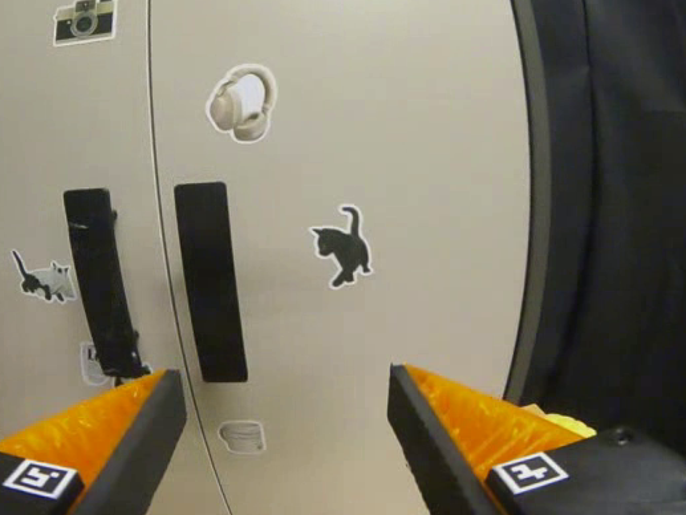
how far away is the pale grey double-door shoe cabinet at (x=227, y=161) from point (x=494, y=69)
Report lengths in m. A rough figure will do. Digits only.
0.20
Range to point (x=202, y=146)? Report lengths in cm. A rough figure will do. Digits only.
25
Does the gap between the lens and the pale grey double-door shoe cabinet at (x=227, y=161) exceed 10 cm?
yes
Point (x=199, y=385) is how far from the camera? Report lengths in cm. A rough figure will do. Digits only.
31
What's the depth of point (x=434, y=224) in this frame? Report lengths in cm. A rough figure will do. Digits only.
29
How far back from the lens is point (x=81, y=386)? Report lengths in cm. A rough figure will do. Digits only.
30
